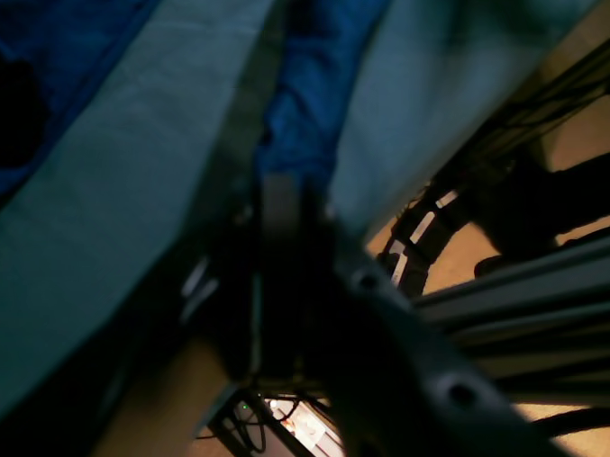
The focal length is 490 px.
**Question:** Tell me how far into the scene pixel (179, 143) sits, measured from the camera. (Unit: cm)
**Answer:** 30 cm

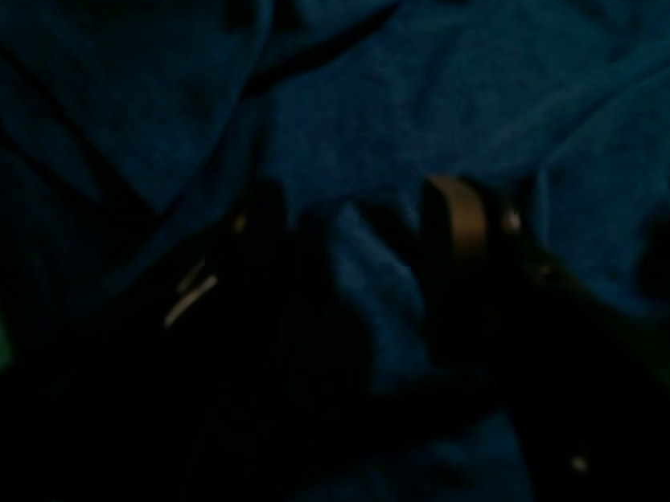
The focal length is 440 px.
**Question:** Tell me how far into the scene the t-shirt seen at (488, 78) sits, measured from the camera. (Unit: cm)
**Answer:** 20 cm

